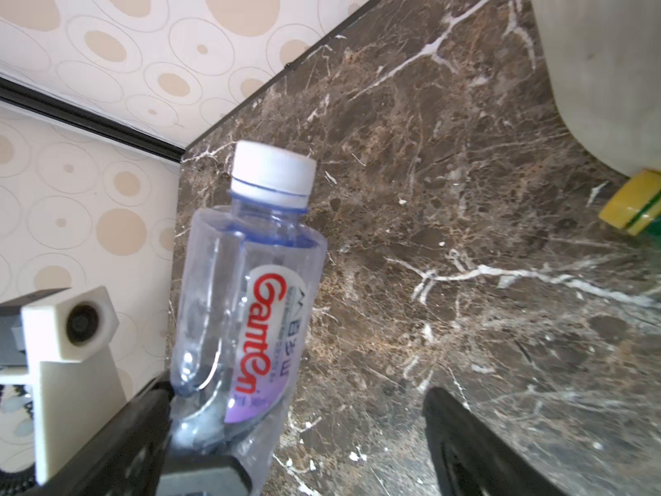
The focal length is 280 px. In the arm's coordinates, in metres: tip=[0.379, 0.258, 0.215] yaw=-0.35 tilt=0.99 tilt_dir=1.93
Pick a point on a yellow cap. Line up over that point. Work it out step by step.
Yellow cap: at (626, 218)
Going straight down, the gripper lands at: (462, 348)
Gap right in the image: about 0.099 m
Gap up in the image: about 0.075 m
Image right, in the arm's axes = (cos(yaw), sin(yaw)) = (cos(-0.35), sin(-0.35)) = (0.939, -0.343)
Image up, in the arm's axes = (-sin(yaw), cos(yaw)) = (0.343, 0.939)
Move = gap right * image right + gap up * image up = 0.099 * (0.939, -0.343) + 0.075 * (0.343, 0.939) = (0.119, 0.036) m
Target = tip + move = (0.379, 0.258) + (0.119, 0.036) = (0.498, 0.294) m
Distance to move = sqrt(0.119^2 + 0.036^2) = 0.124 m
Lined up before the move (within 0.02 m)? 0.124 >= 0.02, so no
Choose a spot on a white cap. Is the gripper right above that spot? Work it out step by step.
White cap: at (271, 172)
Going straight down, the gripper lands at: (462, 348)
Gap right in the image: about 0.005 m, ignoring height (the point only appears left of the landing spot because of the viewpoint)
Gap up in the image: about 0.072 m
Image right, in the arm's axes = (cos(yaw), sin(yaw)) = (cos(-0.35), sin(-0.35)) = (0.939, -0.343)
Image up, in the arm's axes = (-sin(yaw), cos(yaw)) = (0.343, 0.939)
Move = gap right * image right + gap up * image up = 0.005 * (0.939, -0.343) + 0.072 * (0.343, 0.939) = (0.029, 0.066) m
Target = tip + move = (0.379, 0.258) + (0.029, 0.066) = (0.408, 0.324) m
Distance to move = sqrt(0.029^2 + 0.066^2) = 0.072 m
Lined up (within 0.02 m)? 0.072 >= 0.02, so no
